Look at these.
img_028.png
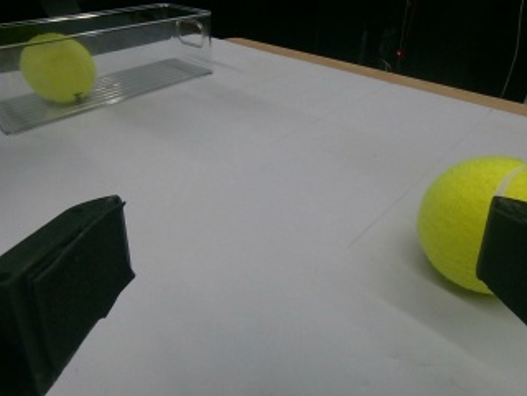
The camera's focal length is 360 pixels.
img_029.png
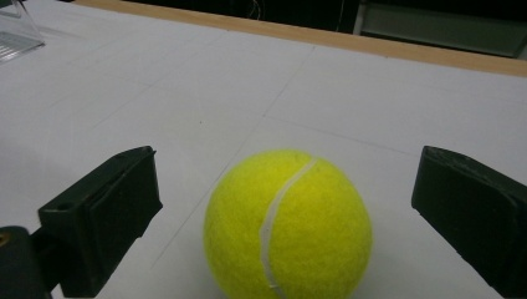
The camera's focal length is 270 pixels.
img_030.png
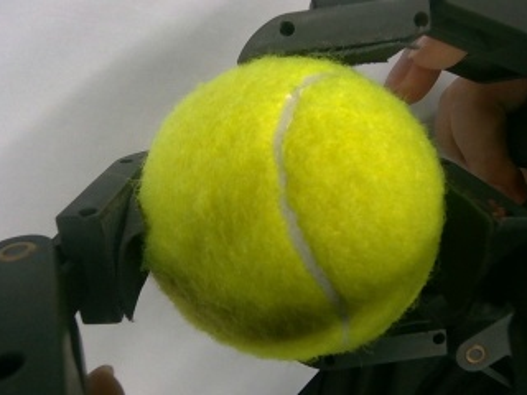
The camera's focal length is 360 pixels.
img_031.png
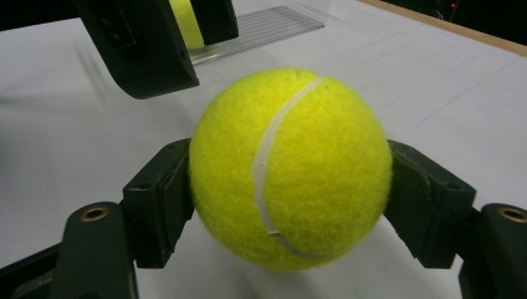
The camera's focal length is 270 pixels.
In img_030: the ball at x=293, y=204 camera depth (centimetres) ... 6
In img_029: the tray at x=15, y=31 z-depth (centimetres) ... 30
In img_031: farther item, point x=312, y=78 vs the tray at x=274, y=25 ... tray at x=274, y=25
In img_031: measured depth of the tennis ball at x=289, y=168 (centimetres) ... 5
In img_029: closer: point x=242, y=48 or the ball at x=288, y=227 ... ball at x=288, y=227
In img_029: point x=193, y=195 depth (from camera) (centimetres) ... 16
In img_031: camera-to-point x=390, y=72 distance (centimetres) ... 27
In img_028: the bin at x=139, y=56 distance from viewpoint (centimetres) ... 38
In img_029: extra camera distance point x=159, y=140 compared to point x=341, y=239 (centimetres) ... 12
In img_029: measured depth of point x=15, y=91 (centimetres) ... 25
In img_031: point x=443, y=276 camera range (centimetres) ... 13
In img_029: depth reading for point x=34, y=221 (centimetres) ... 15
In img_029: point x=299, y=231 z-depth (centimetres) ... 8
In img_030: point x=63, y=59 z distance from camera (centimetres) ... 14
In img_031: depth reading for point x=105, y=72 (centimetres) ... 26
